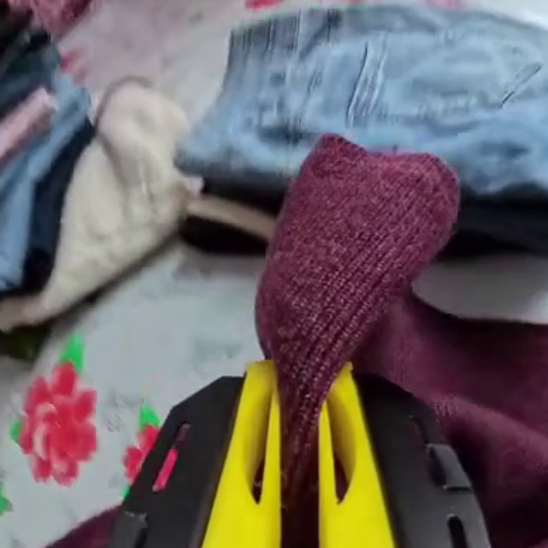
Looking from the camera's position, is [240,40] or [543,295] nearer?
[543,295]

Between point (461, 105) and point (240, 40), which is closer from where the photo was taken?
point (461, 105)

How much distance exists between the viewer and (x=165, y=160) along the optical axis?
0.53 metres

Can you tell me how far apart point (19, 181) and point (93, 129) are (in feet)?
0.62

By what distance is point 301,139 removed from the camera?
36.8 centimetres

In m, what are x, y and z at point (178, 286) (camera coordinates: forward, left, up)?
(0.483, 0.117, -0.012)

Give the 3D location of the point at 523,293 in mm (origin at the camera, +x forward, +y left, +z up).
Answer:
(335, -233, -7)

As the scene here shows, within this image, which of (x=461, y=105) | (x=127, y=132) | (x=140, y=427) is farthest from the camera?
(x=127, y=132)

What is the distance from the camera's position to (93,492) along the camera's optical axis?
387 millimetres

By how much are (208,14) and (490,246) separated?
2.626 ft

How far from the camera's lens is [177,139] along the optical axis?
0.53 m

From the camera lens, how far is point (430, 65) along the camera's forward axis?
1.162ft

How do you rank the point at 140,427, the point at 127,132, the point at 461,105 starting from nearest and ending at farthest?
the point at 461,105 → the point at 140,427 → the point at 127,132

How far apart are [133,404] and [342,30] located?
0.50m

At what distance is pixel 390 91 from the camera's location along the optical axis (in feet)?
1.19

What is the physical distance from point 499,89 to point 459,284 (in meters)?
0.18

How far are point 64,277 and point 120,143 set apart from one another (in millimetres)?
214

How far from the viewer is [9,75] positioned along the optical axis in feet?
1.27

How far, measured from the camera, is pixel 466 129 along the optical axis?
0.30 m

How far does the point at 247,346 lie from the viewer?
40.8 centimetres

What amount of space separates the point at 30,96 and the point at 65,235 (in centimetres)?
19.0

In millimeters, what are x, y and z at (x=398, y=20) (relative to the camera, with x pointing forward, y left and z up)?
(412, -140, 299)
